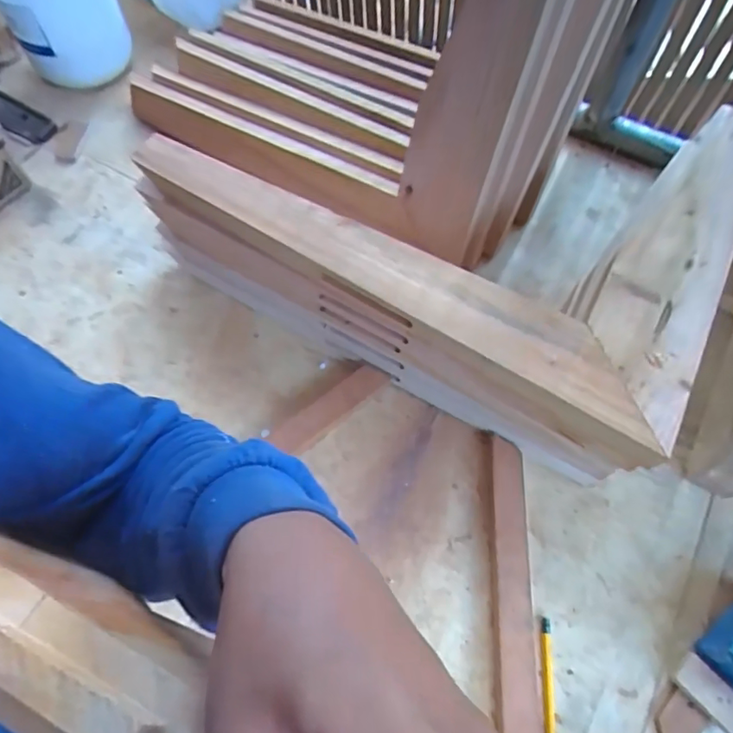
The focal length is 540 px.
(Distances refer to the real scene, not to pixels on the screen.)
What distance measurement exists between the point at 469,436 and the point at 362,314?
0.619ft

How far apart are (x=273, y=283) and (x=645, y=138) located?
0.559 metres

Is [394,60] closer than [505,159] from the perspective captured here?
No

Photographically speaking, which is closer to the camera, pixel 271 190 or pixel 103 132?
pixel 271 190

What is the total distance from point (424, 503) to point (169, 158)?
426mm

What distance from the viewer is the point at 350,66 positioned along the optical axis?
748mm

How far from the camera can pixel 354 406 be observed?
0.595 meters

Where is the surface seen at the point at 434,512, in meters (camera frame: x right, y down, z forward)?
(0.068, 0.147, 0.540)

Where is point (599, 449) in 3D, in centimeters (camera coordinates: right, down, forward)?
(20.4, 7.2, 47.1)

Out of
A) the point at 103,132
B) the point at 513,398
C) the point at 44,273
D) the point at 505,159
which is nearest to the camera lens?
the point at 513,398

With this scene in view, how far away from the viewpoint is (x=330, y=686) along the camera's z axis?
0.432 feet

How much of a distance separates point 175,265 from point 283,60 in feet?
1.081

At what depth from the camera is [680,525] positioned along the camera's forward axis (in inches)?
21.73

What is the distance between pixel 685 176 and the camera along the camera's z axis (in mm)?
554

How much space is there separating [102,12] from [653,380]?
31.07 inches

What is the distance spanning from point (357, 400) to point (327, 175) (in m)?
0.285

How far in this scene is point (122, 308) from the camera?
0.649 meters

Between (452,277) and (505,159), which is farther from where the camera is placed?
(505,159)

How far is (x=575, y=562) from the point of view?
0.540 metres

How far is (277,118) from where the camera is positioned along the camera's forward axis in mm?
690

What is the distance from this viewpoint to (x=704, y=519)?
1.825ft

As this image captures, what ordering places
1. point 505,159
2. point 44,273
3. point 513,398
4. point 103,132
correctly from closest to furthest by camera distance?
point 513,398, point 505,159, point 44,273, point 103,132

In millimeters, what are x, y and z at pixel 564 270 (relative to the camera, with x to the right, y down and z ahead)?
(263, -127, 714)
